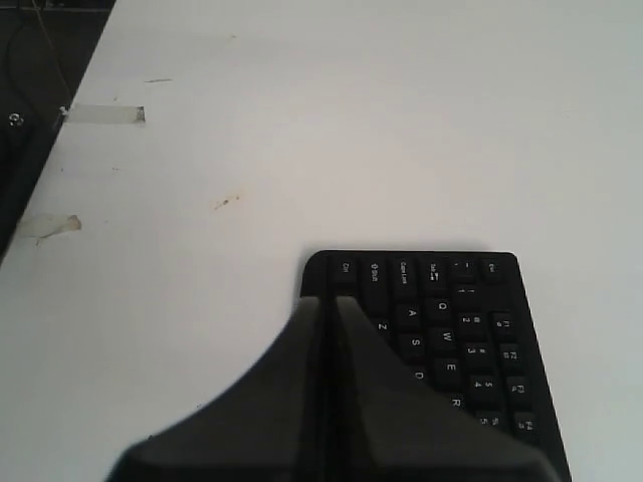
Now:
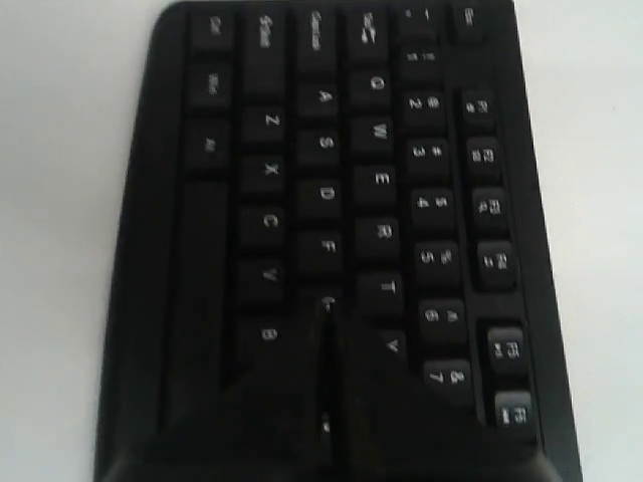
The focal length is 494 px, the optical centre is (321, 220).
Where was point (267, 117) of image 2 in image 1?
[379, 325]
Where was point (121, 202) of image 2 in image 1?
hidden
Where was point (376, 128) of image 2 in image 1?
[444, 334]
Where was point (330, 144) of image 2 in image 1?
[418, 343]
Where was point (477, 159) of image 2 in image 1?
[507, 357]
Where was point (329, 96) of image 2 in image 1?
[414, 313]
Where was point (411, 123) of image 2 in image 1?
[464, 332]
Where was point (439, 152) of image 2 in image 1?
[484, 351]
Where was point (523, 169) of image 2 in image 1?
[535, 363]
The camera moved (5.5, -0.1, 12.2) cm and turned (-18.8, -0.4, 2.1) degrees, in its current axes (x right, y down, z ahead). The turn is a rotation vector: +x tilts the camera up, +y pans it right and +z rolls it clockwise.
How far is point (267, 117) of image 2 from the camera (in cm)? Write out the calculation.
In image 1: (379, 325)
Lens distortion: small
With the camera's turn undone = (379, 325) rotated by (18.8, 0.4, -2.1) degrees = (382, 159)
Shift in x = 382 − 267 = 115 px
Pixels from centre = 382 − 321 = 61 px
Depth = (focal length × move right − pixels from centre × move ahead) / shift = (494 × 5.5 − 61 × 12.2) / 115 = (2717 − 744.2) / 115 = 1972.8 / 115 = 17.2 cm
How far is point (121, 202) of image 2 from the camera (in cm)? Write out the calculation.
In image 1: hidden, so can't triangulate
Depth ≈ 18.2 cm
